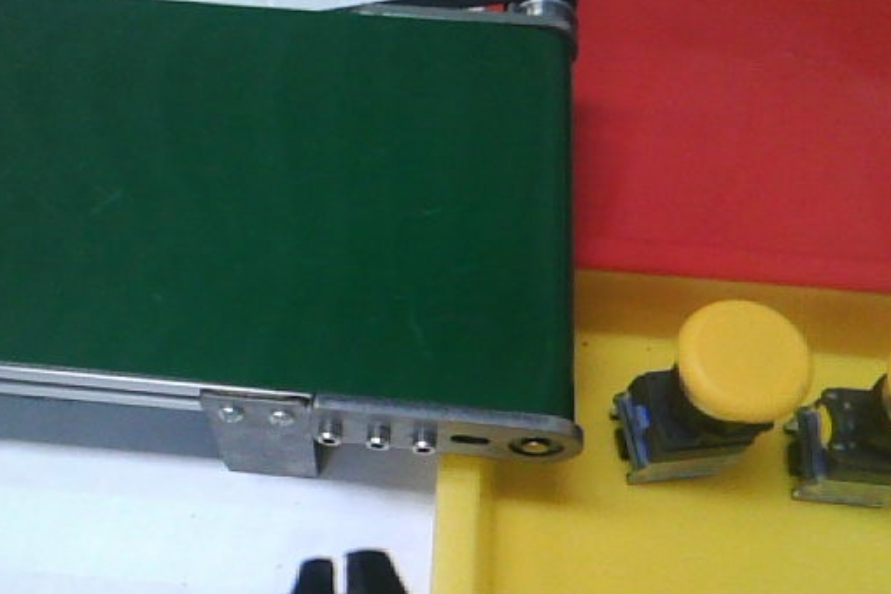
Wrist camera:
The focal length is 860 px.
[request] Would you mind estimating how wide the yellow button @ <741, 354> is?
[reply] approximately 1.5 in
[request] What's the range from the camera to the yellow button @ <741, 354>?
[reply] approximately 9.9 in
